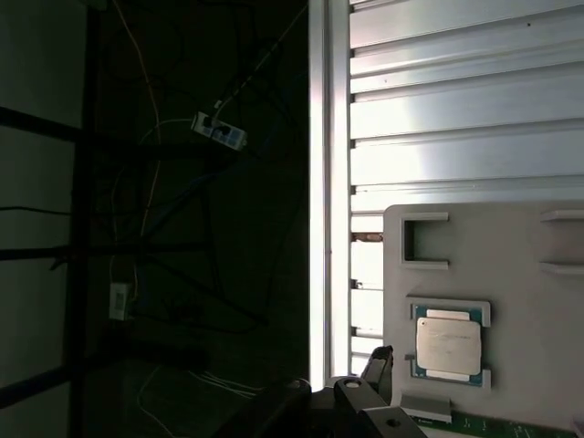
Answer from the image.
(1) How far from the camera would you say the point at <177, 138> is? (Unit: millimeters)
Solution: roughly 1456 millimeters
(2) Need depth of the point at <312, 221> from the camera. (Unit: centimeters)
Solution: roughly 30.3 centimeters
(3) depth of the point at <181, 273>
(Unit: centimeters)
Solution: roughly 142.7 centimeters
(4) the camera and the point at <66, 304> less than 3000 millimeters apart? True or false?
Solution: true
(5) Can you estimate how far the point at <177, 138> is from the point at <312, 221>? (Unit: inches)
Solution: roughly 51.0 inches
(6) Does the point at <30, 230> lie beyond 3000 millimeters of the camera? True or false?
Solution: false
